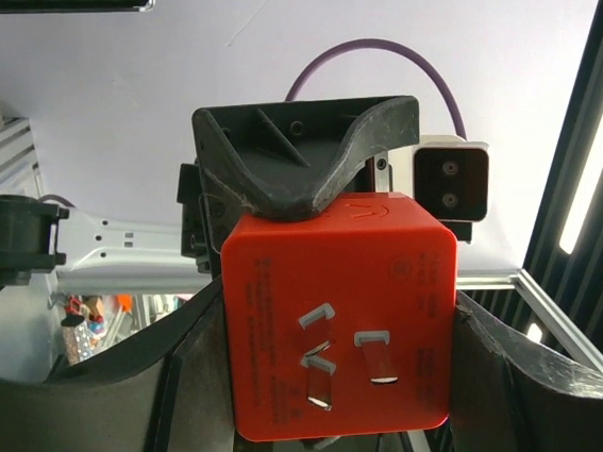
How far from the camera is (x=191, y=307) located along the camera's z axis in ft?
0.372

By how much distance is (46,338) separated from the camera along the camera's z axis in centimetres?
83.0

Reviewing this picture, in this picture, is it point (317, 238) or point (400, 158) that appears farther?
point (400, 158)

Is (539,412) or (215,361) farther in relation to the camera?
(215,361)

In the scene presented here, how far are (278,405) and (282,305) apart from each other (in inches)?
1.09

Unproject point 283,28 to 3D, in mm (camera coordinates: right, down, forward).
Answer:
(-26, -312, 735)

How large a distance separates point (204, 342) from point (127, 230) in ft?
1.521

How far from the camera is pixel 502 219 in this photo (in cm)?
92.8

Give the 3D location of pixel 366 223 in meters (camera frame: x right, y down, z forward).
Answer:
(0.017, -0.001, 0.117)

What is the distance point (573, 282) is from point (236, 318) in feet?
10.385

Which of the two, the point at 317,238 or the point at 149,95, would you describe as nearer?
the point at 317,238

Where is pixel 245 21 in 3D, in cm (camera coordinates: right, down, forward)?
(-8.5, -31.6, 72.8)

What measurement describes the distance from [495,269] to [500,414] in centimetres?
98.9

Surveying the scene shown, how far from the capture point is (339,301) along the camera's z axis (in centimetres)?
11.5

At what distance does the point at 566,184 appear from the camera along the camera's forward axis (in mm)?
2733

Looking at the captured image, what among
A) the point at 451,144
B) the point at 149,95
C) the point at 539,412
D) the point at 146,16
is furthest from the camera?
the point at 149,95

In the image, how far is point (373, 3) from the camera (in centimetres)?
72.5

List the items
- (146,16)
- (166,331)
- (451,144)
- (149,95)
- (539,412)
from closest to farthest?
(539,412) → (166,331) → (451,144) → (146,16) → (149,95)

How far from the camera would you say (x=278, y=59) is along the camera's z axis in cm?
75.5

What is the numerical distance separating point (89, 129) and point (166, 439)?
2.625ft

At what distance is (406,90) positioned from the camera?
79.3 centimetres

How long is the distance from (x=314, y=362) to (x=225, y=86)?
2.341ft

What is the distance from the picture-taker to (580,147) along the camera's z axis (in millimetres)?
2645
